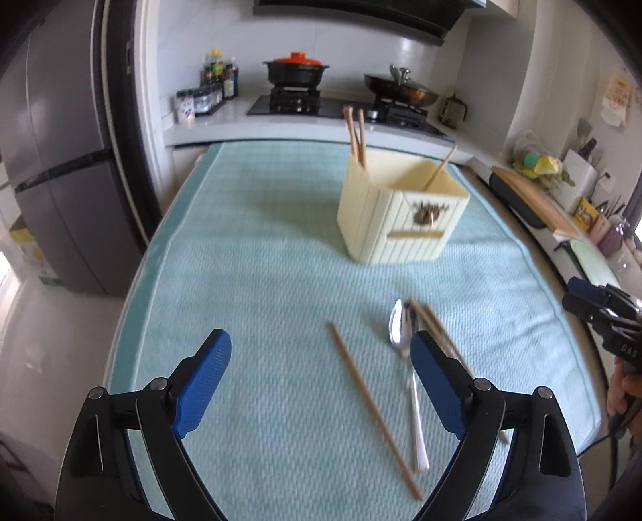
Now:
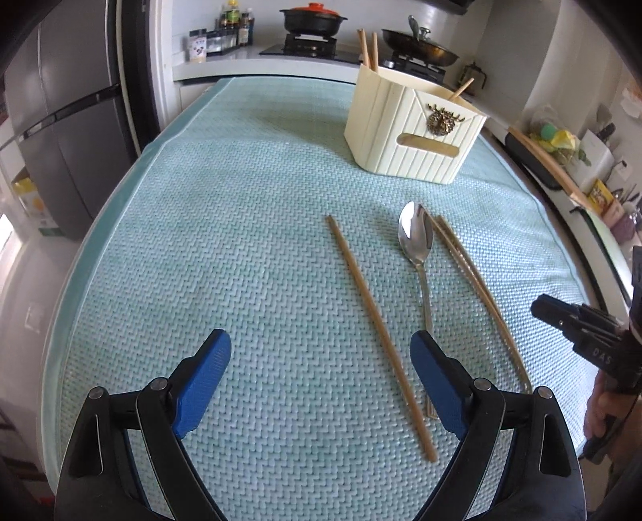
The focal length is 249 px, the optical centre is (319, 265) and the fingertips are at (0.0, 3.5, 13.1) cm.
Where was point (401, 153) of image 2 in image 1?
[390, 247]
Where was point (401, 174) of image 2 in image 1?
[391, 262]
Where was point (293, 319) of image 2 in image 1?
[311, 415]
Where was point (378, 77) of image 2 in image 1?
[368, 181]
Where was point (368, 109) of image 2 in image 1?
[359, 208]
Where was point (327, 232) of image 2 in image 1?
[330, 338]
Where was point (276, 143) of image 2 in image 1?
[275, 241]
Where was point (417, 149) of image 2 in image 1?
[405, 240]
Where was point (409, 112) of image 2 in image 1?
[397, 213]
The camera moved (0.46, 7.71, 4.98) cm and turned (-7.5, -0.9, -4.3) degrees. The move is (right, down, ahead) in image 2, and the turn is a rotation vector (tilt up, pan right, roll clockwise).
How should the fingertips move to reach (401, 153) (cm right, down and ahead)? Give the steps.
Same point in image 1: (390, 247)
Lens distortion: too large to triangulate
Depth ~ 27.1 cm
Right of the camera ~ 10.1 cm
Down from the camera ~ -13.7 cm
Offset = (right, down, depth) - fingertips = (10.1, -13.7, 27.1) - (0.0, 3.5, 13.1) = (10.1, -17.2, 14.0) cm
Between the fingers? no
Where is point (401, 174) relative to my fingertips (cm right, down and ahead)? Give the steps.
Same point in image 1: (391, 262)
Lens distortion: too large to triangulate
Depth ~ 29.9 cm
Right of the camera ~ 10.8 cm
Down from the camera ~ -12.0 cm
Offset = (right, down, depth) - fingertips = (10.8, -12.0, 29.9) - (0.0, 3.5, 13.1) = (10.8, -15.5, 16.8) cm
Between the fingers? no
